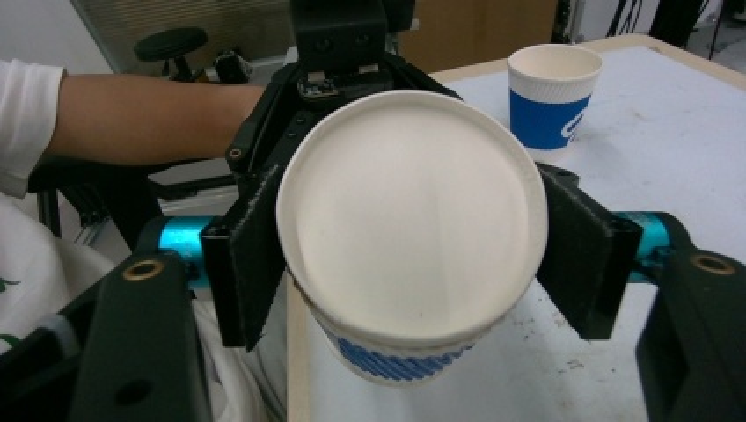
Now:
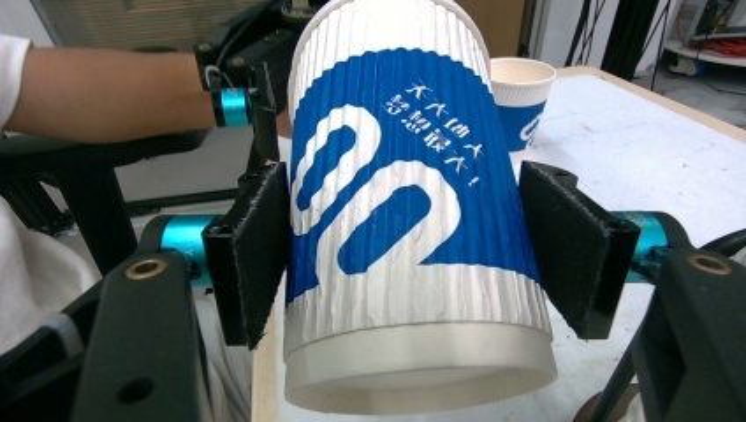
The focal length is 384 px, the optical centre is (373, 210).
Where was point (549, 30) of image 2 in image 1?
out of view
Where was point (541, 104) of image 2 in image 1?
[585, 98]
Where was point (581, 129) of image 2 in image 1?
[630, 116]
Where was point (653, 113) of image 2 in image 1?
[717, 93]
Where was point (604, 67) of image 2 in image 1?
[656, 25]
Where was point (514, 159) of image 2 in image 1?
[554, 155]
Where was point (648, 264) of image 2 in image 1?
on the gripper
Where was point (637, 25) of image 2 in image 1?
out of view
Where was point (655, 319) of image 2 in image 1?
on the gripper
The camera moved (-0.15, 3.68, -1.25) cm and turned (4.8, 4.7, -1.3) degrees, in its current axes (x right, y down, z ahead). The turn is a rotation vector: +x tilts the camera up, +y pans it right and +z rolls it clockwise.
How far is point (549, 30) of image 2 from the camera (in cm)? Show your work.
In image 1: out of view, so can't triangulate
Depth ≈ 192.8 cm
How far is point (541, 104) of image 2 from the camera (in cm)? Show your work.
In image 1: (585, 98)
Lens distortion: small
Without the rotation = (585, 98) rotated by (-4.8, -4.7, 1.3) degrees = (544, 140)
Disparity in y = 140 − 104 = 36 px
Pixels from centre = 140 − 210 = -70 px
Depth = (focal length × move down − pixels from centre × move ahead) / disparity = (384 × 3.68 − (-70) × (-1.25)) / 36 = (1413.12 − 87.5) / 36 = 1325.62 / 36 = 36.8 cm
